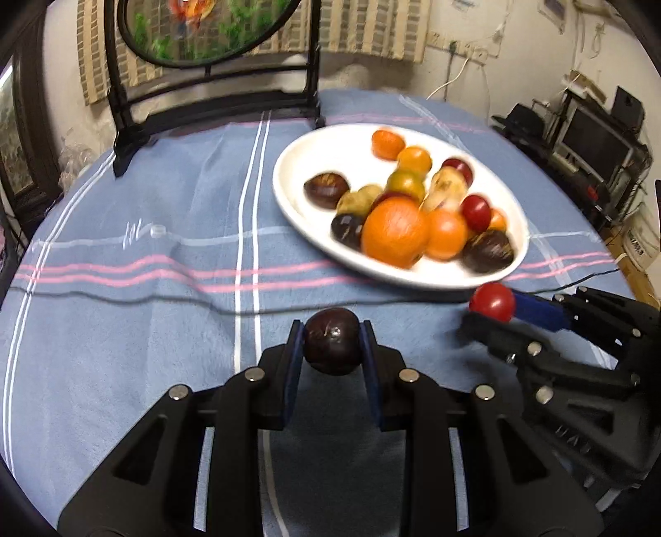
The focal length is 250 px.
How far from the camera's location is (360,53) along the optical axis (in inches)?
30.02

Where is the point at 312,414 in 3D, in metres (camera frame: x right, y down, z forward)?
(-0.010, 0.085, 0.124)

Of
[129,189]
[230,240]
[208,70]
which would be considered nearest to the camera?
[230,240]

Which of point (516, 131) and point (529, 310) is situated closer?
point (529, 310)

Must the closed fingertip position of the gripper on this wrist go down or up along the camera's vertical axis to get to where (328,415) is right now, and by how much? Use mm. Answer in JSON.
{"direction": "down", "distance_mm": 51}

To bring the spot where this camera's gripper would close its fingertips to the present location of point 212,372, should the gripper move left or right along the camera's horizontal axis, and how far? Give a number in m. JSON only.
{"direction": "left", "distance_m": 0.071}

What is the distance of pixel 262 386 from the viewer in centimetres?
7.5

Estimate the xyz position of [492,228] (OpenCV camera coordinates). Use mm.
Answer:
(131, -27, 173)

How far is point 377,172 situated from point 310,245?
0.137 m

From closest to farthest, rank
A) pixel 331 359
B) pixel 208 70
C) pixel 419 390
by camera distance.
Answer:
pixel 419 390 < pixel 331 359 < pixel 208 70

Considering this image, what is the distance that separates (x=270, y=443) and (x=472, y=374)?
134 mm

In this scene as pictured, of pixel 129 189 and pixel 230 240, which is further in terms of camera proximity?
pixel 129 189

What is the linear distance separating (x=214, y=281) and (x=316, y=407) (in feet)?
0.375

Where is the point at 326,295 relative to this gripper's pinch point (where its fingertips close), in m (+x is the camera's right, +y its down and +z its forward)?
(-0.002, -0.012, 0.043)

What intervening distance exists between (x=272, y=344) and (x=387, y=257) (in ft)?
0.290

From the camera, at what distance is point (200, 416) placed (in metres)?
0.064

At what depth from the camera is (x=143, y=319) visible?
0.478ft

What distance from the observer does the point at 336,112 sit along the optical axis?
403mm

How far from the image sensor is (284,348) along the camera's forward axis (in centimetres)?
9.7

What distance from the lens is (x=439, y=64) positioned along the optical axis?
792mm

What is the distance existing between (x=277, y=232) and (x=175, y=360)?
5.01 inches

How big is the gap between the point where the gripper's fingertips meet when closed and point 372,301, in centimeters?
5.1

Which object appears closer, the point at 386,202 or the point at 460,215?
the point at 386,202

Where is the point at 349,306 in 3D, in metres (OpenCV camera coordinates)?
(0.013, 0.030, 0.170)

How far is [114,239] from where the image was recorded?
7.64 inches

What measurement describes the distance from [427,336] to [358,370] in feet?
0.174

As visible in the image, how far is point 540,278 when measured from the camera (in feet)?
0.610
